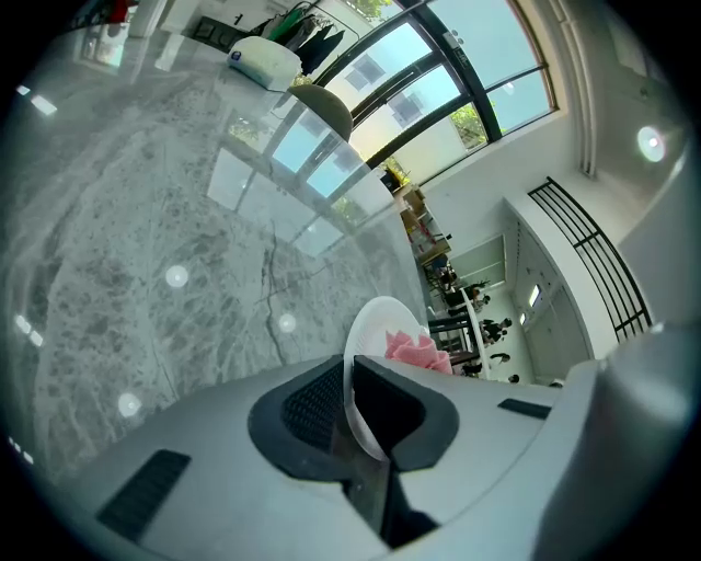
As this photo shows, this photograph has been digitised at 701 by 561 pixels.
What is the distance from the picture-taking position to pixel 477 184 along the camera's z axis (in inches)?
100.53

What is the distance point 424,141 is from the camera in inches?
92.97

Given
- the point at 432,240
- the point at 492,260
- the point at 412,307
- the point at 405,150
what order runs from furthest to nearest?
the point at 492,260
the point at 432,240
the point at 405,150
the point at 412,307

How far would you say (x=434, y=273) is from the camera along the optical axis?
4.076m

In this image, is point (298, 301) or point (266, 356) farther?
point (298, 301)

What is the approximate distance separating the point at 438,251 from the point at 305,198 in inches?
154.97

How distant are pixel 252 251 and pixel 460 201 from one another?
158.46 inches

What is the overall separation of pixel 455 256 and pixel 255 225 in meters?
5.043

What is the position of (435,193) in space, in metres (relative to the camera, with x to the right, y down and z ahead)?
(1.763, -1.666, 2.879)

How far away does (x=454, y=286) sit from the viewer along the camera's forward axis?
169.42 inches

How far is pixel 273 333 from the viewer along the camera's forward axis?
76 mm

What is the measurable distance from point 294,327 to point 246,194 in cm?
9.5

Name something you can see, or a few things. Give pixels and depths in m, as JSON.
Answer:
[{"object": "cloth", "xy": [414, 354], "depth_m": 0.100}]

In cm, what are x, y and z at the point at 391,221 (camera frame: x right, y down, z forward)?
(9.7, -12.1, 34.9)

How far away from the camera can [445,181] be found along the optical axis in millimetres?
2658

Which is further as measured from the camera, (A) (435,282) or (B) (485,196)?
(A) (435,282)

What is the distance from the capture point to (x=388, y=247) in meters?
0.262

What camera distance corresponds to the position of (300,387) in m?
0.062
